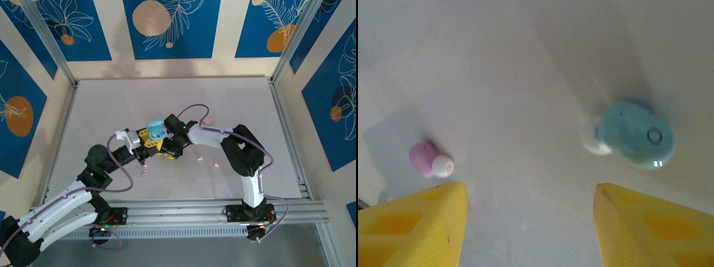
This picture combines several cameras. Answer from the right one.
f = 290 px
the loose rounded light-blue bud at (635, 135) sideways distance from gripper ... Right 1.1 in
